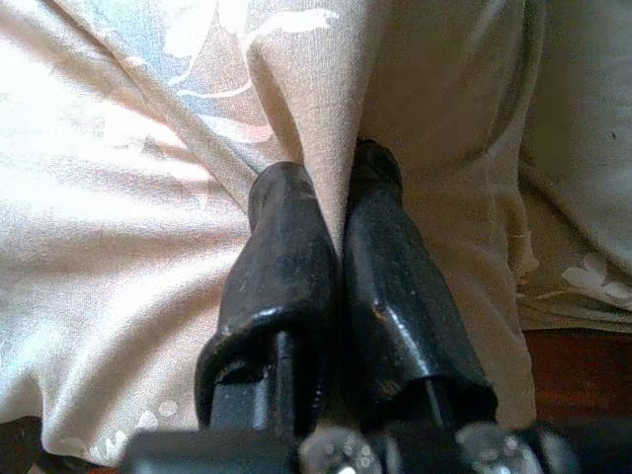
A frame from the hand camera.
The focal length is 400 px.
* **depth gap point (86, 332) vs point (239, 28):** 0.024 m.
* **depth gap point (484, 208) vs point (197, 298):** 0.022 m.
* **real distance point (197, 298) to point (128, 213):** 0.029 m.
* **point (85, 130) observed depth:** 0.106 m.
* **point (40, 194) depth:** 0.106 m.
